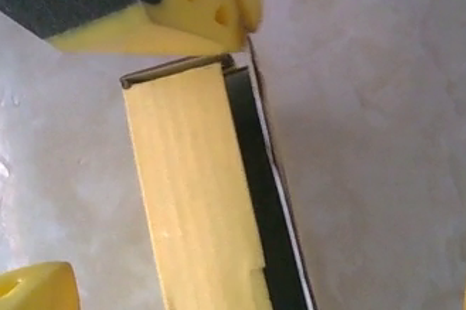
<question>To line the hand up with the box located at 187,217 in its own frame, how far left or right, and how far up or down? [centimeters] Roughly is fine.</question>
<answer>To center the box located at 187,217 on the tool axis, the gripper moves 2 centimeters left and 2 centimeters down.</answer>
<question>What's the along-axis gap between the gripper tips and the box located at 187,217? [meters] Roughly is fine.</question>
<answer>Ignoring sideways offset, the box located at 187,217 is ahead of the fingertips along the approach axis by 0.04 meters.</answer>
